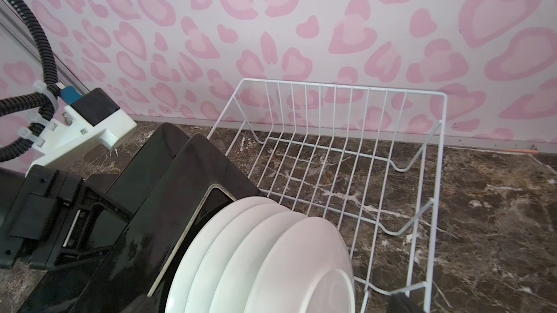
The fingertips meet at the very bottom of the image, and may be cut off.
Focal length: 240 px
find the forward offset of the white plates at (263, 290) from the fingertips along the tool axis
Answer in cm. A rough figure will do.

About 7 cm, forward only.

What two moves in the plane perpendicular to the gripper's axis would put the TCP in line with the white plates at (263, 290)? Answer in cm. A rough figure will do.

You'd move 1 cm left and 7 cm down.

